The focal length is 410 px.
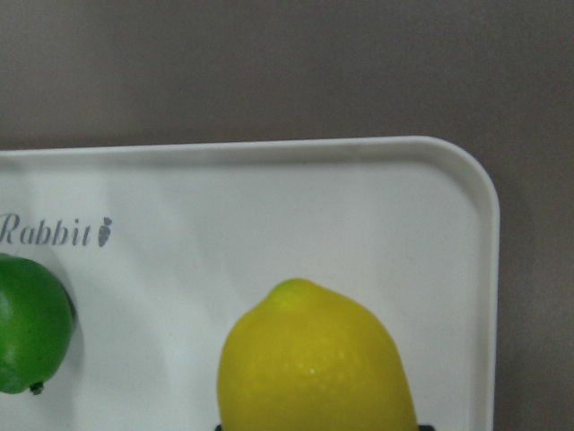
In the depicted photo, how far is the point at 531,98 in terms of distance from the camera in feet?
0.573

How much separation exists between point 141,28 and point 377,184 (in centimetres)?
14.2

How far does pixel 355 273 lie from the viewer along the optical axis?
0.651 feet

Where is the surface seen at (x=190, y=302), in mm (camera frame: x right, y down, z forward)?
(-52, 47, 220)

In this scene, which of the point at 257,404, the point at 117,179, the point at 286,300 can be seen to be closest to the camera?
the point at 257,404

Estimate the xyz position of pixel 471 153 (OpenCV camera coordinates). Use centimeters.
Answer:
(8.1, -2.7, 18.2)

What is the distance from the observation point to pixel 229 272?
0.699 feet

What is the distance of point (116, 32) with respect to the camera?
0.214 metres

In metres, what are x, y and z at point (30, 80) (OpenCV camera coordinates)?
(-0.142, -0.074, 0.228)

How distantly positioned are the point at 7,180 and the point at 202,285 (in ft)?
0.430

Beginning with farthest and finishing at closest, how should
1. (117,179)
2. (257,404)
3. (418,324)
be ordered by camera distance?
(117,179)
(418,324)
(257,404)

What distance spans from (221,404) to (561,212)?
6.25 inches

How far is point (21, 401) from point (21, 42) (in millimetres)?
212

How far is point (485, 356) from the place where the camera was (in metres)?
0.182

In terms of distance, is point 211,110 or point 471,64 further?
point 211,110

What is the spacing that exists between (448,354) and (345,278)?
5.8 cm

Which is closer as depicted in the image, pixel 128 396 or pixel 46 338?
pixel 46 338

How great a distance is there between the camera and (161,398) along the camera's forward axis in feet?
0.754

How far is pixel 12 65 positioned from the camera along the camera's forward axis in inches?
9.04

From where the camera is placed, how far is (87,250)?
231mm

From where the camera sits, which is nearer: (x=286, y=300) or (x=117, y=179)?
(x=286, y=300)

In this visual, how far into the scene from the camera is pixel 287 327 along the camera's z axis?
14.4cm

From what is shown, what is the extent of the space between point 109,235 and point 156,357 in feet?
0.235
